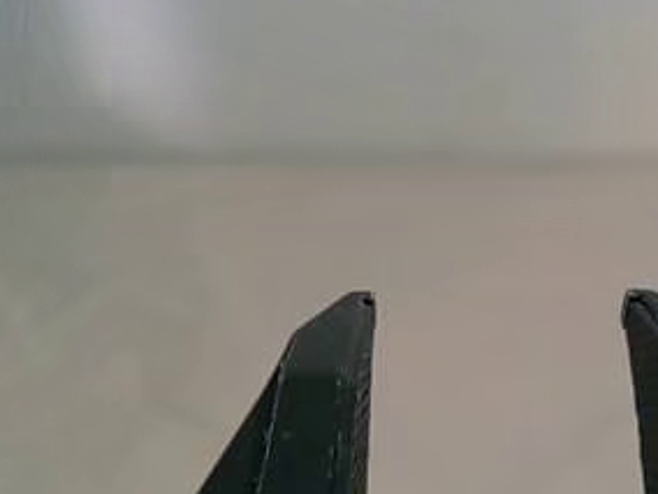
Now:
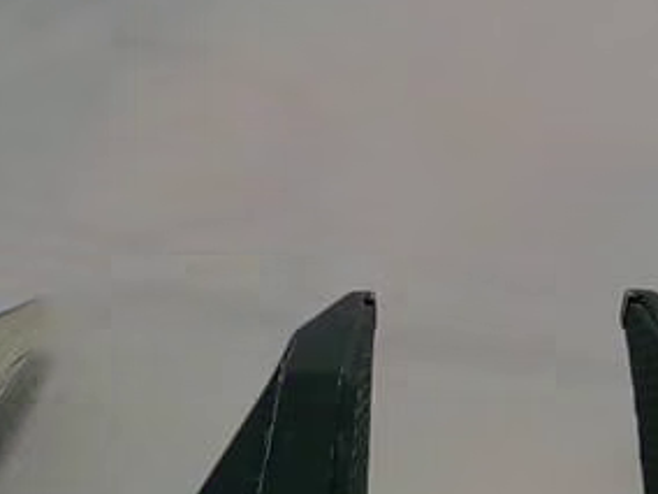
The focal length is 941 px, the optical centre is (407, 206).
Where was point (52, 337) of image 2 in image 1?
out of view
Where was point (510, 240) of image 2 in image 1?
out of view
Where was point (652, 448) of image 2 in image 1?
on the gripper
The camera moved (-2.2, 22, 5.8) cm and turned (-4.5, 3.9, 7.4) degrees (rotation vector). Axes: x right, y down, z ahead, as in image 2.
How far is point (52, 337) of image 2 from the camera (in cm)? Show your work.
In image 1: out of view, so can't triangulate
Depth by eye ~ 39.9 cm
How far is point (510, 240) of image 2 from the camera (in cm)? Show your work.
In image 1: out of view, so can't triangulate
Depth by eye ~ 42.1 cm
